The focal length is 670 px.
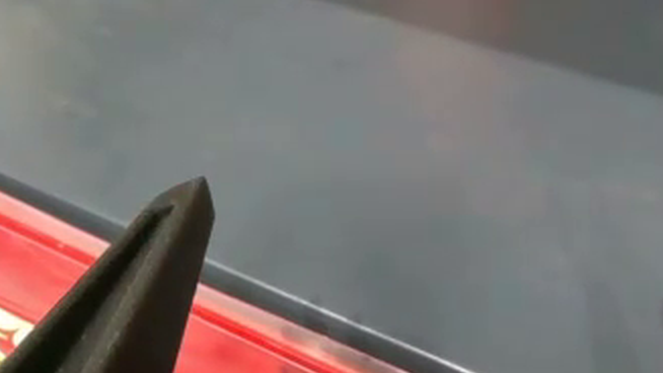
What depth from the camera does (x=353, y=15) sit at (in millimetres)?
313

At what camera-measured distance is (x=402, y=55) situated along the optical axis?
0.943 feet

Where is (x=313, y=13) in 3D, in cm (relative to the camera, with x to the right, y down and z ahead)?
(-0.7, -8.0, 31.6)

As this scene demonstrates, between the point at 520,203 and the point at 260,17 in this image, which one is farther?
the point at 260,17

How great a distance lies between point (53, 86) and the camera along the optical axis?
0.292 m

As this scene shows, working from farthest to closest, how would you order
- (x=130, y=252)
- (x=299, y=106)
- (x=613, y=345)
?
(x=299, y=106), (x=613, y=345), (x=130, y=252)

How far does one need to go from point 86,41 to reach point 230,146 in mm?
104

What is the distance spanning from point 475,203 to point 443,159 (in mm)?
25

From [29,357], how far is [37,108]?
0.721 feet

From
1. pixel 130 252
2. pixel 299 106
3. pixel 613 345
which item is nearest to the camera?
pixel 130 252

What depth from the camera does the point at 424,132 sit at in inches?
9.89

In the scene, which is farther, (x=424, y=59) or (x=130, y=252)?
(x=424, y=59)

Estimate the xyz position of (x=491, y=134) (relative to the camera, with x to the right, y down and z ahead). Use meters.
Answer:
(0.061, -0.020, 0.247)

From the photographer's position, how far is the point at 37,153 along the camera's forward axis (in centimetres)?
26.3

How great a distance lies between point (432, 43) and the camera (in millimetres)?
292

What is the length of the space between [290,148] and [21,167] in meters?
0.098

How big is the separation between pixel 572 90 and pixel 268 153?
124 millimetres

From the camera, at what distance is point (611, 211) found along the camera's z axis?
0.706 feet

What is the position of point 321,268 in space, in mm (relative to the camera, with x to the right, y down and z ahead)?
(-3, 26, 213)

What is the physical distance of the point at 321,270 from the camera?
21.3 centimetres

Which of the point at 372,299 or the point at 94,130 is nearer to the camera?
the point at 372,299

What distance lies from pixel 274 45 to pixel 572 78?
130mm

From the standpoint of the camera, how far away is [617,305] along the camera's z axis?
19.1cm
